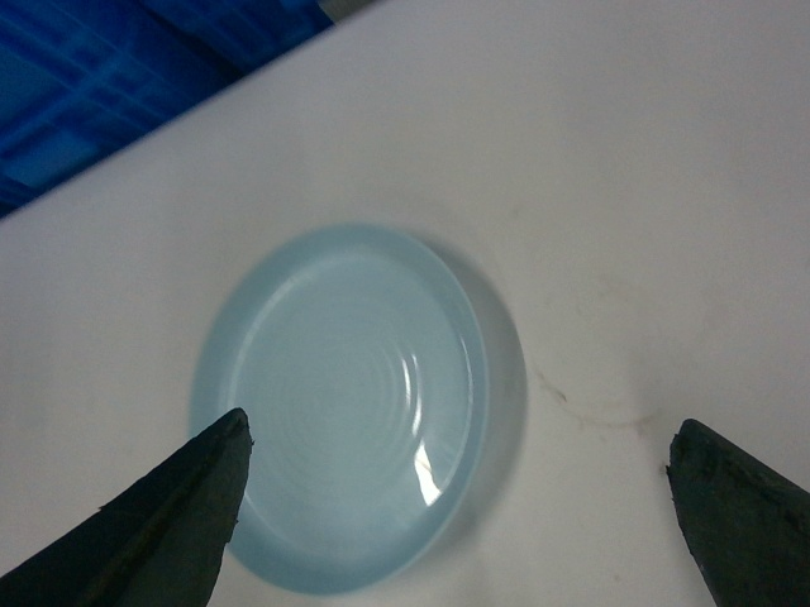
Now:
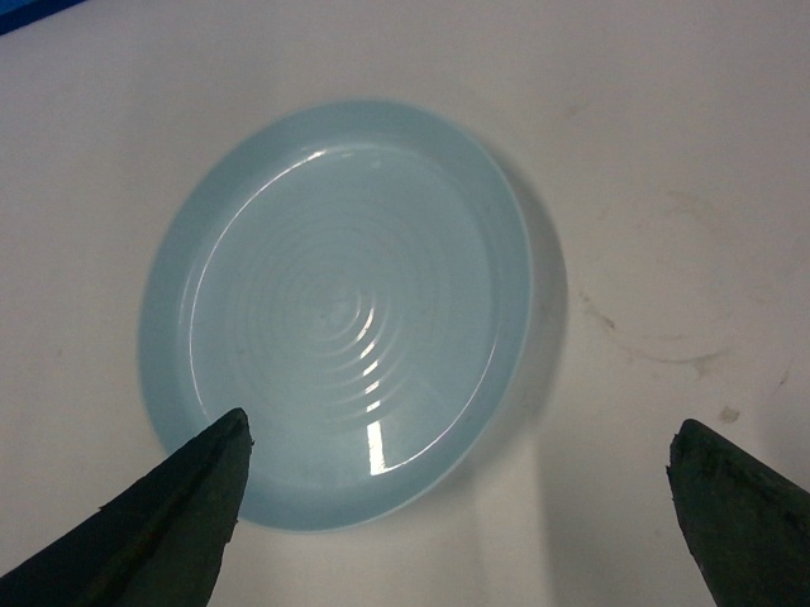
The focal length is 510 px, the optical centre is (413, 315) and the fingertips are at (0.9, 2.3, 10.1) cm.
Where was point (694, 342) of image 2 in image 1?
[631, 406]
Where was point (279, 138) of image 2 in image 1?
[288, 257]
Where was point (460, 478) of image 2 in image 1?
[452, 538]
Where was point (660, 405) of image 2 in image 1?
[609, 465]
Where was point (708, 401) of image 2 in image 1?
[648, 459]
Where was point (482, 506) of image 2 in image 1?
[474, 562]
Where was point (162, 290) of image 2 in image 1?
[206, 392]
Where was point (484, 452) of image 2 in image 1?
[469, 515]
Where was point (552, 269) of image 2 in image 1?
[511, 353]
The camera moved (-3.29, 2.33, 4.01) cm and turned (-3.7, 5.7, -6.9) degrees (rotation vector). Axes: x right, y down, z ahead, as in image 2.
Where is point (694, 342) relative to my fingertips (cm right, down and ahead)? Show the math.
Match in image 1: (631, 406)
Lens distortion: small
Corrected for the turn = (631, 406) rotated by (3.7, -5.7, 6.9) degrees = (562, 391)
Parallax in x = 562 - 694 = -132 px
Pixels from centre = 562 - 413 = 149 px
Depth = (focal length * move right - pixels from centre * move ahead) / parallax = (510 * (-3.29) - 149 * 4.01) / (-132) = (-1677.9 - 597.49) / (-132) = -2275.39 / (-132) = 17.2 cm
Right of the camera = (x - centre x) * depth / focal length = (694 - 413) * 17.2 / 510 = 9.5 cm
Down from the camera = (y - centre y) * depth / focal length = (342 - 315) * 17.2 / 510 = 0.9 cm
Offset = (right, down, depth) - fingertips = (9.5, 0.9, 17.2) - (0.9, 2.3, 10.1) = (8.6, -1.4, 7.1) cm
Is that point where the fingertips would close? no
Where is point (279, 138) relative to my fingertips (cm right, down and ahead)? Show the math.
Match in image 1: (288, 257)
Lens distortion: small
Corrected for the turn = (288, 257) rotated by (3.7, -5.7, 6.9) degrees = (241, 203)
Parallax in y = 203 - 138 = 65 px
Pixels from centre = 203 - 315 = -112 px
Depth = (focal length * move down - pixels from centre * move ahead) / parallax = (510 * 2.33 - (-112) * 4.01) / 65 = (1188.3 - (-449.12)) / 65 = 1637.42 / 65 = 25.2 cm
Right of the camera ≈ -6.7 cm
Down from the camera ≈ -8.9 cm
Offset = (right, down, depth) - fingertips = (-6.7, -8.9, 25.2) - (0.9, 2.3, 10.1) = (-7.6, -11.2, 15.1) cm
Is that point where the fingertips would close? no
